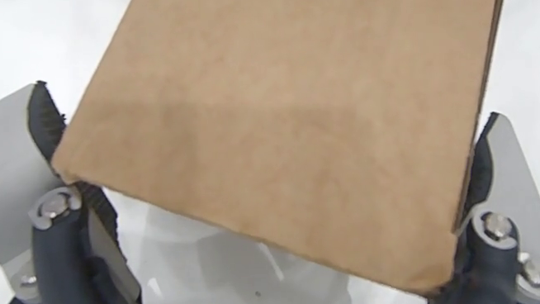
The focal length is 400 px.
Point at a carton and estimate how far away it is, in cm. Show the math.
Pixel: (291, 68)
Edges: (122, 19), (472, 137)
Size in the image = sqrt((472 - 122)^2 + (137 - 19)^2) = 369 px
Physical size: about 8.4 cm
Distance from the camera = focal length * physical size / size in the image = 400 * 8.4 / 369 = 9.1 cm
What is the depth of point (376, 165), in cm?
8.4
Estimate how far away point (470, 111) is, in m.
0.090
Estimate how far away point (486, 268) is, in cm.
7.5
